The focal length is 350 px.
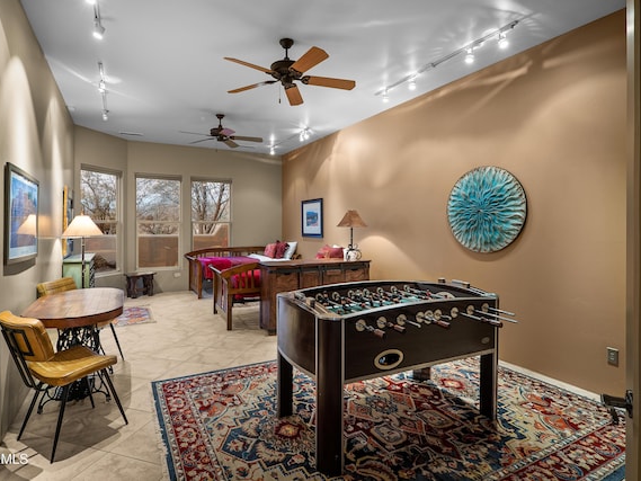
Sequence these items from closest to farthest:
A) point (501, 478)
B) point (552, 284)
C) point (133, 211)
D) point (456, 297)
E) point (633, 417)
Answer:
1. point (633, 417)
2. point (501, 478)
3. point (456, 297)
4. point (552, 284)
5. point (133, 211)

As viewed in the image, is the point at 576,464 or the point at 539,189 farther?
the point at 539,189

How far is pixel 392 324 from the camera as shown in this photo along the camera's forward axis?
2.07 meters

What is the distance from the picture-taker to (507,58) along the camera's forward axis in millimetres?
3566

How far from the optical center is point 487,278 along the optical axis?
3.80m

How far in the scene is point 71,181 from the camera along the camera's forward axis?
17.5 ft

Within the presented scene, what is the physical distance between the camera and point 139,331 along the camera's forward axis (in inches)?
177

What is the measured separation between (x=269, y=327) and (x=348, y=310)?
235 centimetres

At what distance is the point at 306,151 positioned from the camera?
7.27 meters

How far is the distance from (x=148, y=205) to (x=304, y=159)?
3422 mm

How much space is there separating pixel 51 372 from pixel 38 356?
0.15m

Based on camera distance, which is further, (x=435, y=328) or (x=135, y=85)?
(x=135, y=85)

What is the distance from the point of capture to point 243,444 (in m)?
2.19

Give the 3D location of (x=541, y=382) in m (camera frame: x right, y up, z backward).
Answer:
(1.98, -1.28, -3.20)

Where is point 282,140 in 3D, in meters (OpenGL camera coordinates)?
(-0.78, 2.02, -6.95)

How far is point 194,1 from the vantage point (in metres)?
2.66

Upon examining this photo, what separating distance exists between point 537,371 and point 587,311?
0.75 m

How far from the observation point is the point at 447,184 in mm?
4207

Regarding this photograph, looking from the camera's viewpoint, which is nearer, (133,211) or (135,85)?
(135,85)

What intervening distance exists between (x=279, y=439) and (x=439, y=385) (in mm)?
1551

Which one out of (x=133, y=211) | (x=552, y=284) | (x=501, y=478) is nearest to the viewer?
(x=501, y=478)

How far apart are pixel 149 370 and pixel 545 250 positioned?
393 centimetres

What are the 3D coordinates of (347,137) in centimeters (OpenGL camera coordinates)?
(46, 178, -604)
